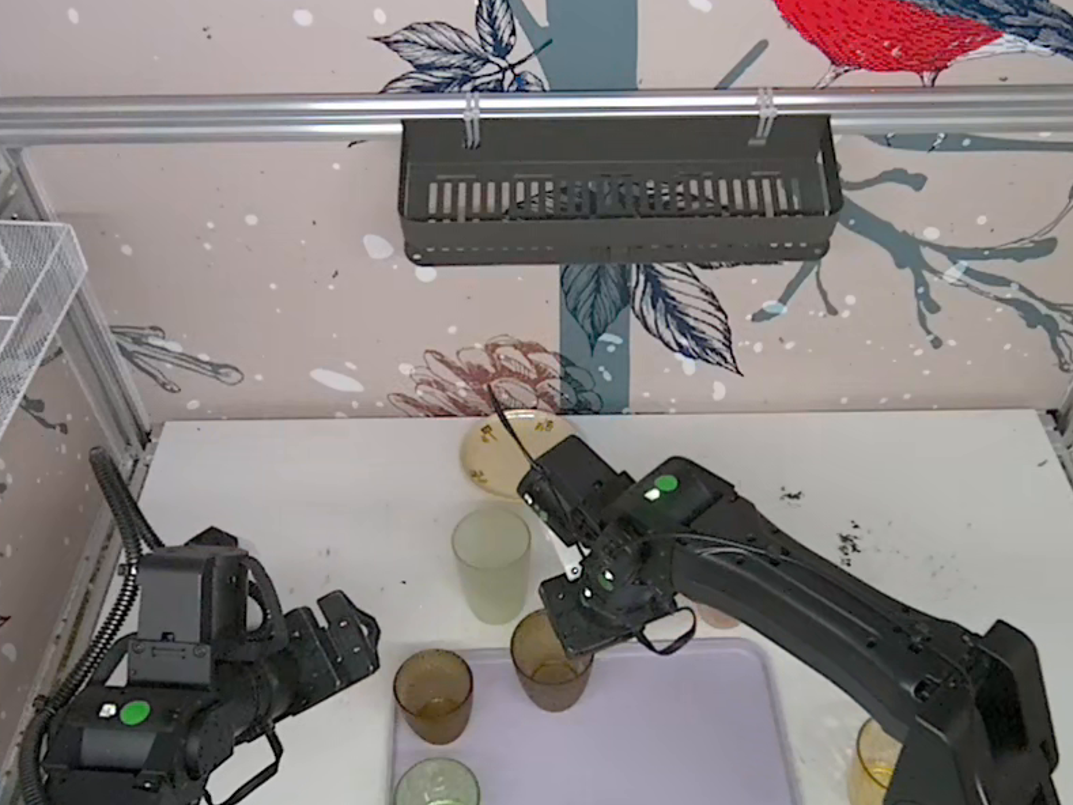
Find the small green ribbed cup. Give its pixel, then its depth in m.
(435, 797), 0.907 m
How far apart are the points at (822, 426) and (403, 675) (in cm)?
61.7
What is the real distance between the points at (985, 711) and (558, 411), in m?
0.75
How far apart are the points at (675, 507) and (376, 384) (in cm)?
67.4
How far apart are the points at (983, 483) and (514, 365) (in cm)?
57.8
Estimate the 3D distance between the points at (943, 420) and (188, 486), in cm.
93.6
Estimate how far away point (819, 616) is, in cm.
58.0
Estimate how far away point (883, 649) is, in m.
0.56
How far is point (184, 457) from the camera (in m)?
1.22
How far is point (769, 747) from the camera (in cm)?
95.2
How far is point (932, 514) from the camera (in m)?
1.14
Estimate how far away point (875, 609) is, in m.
0.57
